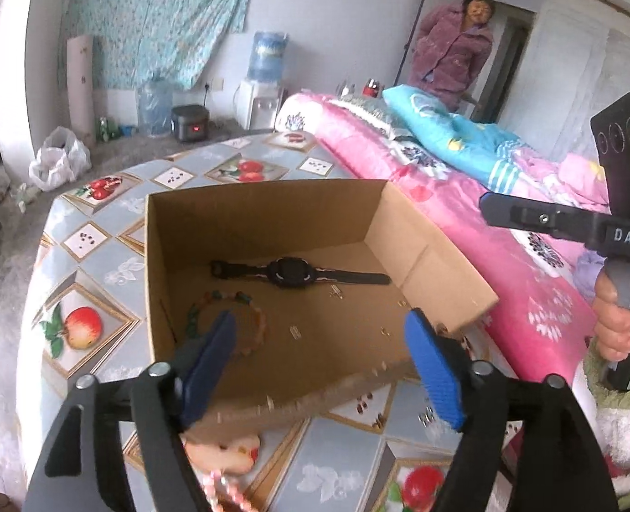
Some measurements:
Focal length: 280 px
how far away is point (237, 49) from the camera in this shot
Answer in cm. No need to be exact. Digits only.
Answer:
156
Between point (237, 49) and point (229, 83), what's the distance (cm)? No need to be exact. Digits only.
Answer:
27
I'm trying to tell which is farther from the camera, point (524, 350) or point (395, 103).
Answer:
point (395, 103)
